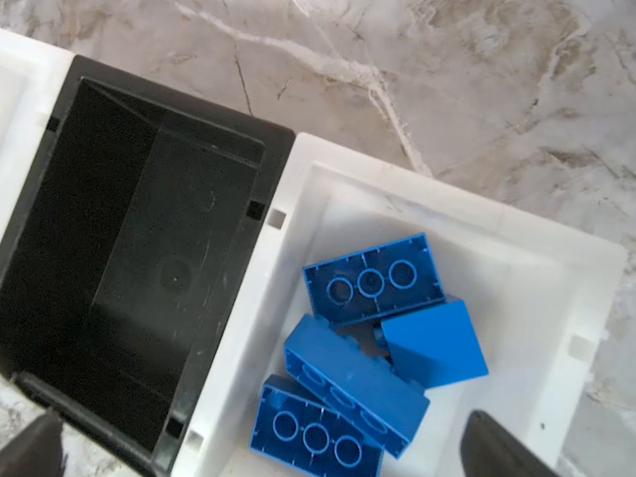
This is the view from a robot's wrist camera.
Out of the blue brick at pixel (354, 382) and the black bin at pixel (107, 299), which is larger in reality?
The black bin

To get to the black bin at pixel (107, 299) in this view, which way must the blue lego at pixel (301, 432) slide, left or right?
Left

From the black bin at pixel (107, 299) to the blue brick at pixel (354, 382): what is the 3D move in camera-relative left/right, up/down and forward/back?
5.5 in to the right / 0.6 in down / 3.5 in back

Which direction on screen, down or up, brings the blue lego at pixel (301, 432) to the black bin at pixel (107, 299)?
Up

